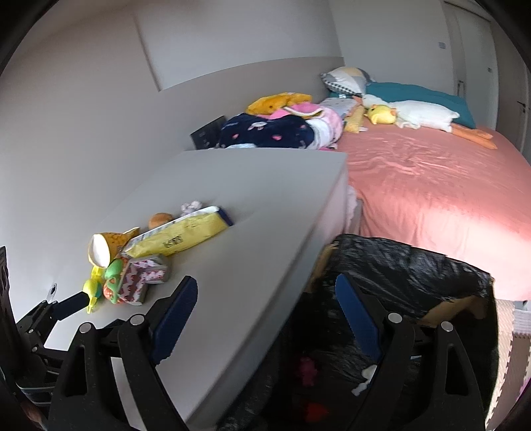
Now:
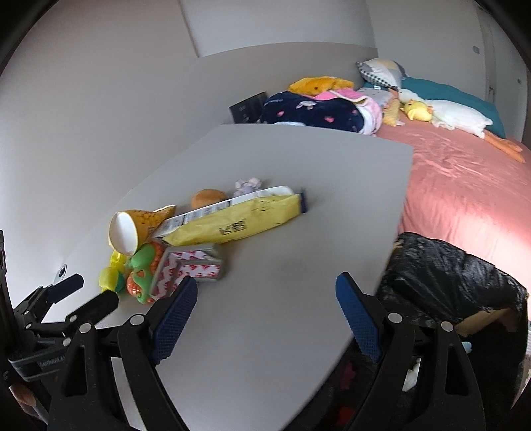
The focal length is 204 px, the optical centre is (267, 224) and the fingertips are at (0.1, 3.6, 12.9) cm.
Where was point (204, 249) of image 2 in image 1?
[153, 259]
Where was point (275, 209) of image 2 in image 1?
[202, 225]
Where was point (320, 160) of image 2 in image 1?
[254, 179]
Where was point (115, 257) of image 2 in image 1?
[95, 270]
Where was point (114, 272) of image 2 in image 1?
[94, 282]
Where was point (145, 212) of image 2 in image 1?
[115, 233]
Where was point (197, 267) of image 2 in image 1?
[150, 273]
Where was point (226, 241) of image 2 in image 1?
[172, 253]
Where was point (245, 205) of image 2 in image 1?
[180, 224]
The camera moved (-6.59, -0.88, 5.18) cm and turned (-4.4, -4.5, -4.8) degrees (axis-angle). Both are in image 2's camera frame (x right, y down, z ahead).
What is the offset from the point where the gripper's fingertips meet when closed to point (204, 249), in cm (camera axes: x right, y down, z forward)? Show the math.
Match in image 1: (153, 259)
Lens distortion: too large to triangulate
Depth ~ 17.5 cm
Right of the camera ~ -5.6 cm
Down from the camera ~ 2.3 cm
Offset = (right, down, depth) - fingertips = (-5.6, 2.3, 17.5) - (0.1, 3.6, 12.9) = (-5.7, -1.3, 4.6) cm
Is that point where the fingertips would close? no
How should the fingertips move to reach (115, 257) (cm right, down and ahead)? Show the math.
Match in image 1: (95, 270)
Lens distortion: too large to triangulate
Depth ~ 20.6 cm
Right of the camera ~ -19.5 cm
Down from the camera ~ 4.3 cm
Offset = (right, down, depth) - fingertips = (-19.5, 4.3, 20.6) - (0.1, 3.6, 12.9) = (-19.6, 0.7, 7.7) cm
Is that point where the fingertips would close? no
